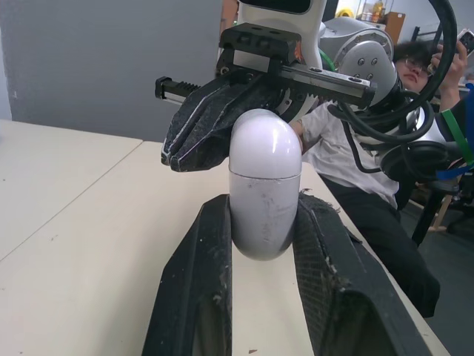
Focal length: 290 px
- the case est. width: 0.02 metres
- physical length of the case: 0.04 metres
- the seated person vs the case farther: the seated person
